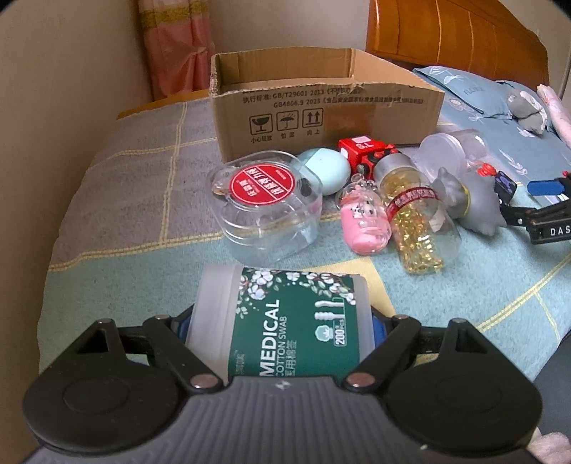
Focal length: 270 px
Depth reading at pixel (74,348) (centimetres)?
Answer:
6.4 centimetres
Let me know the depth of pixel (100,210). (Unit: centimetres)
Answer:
21.5 centimetres
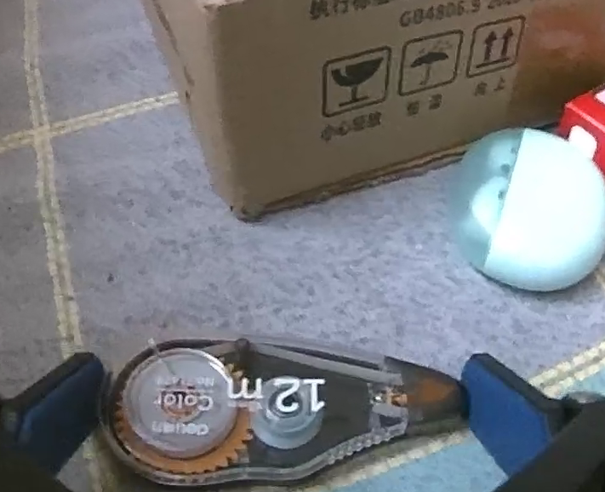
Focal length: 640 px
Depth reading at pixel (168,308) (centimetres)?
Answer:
17.4 centimetres
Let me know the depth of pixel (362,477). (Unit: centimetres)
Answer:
14.3 centimetres
